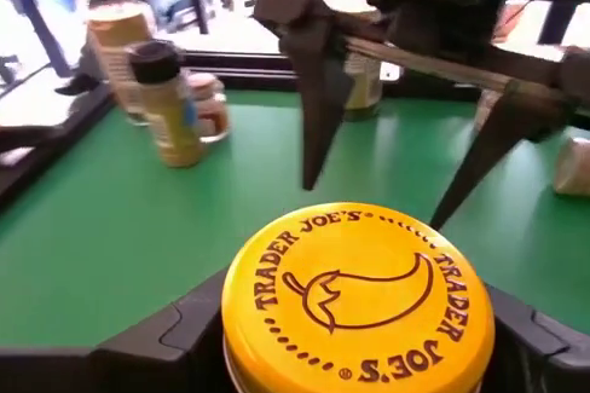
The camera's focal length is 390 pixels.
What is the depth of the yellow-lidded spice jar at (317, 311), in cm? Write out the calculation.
Actual size ~ 4.8 cm
Opposite edges: (221, 311), (491, 311)
Apparent size = 491 - 221 = 270 px
Distance from the camera = focal length * actual size / apparent size = 390 * 4.8 / 270 = 6.9 cm
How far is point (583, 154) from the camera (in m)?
0.292
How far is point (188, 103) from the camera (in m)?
0.336
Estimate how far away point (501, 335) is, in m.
0.069
